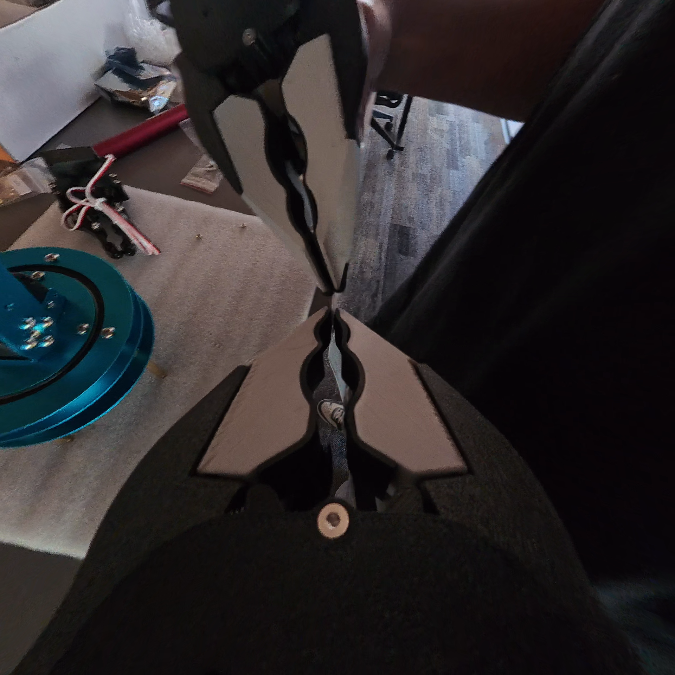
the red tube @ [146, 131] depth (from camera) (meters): 0.341
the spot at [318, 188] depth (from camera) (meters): 0.125
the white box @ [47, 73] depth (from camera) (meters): 0.316
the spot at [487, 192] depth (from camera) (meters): 0.203
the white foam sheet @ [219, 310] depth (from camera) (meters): 0.258
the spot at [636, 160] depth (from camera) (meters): 0.116
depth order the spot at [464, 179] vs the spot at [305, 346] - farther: spot at [464, 179]
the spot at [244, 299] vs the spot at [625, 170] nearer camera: spot at [625, 170]
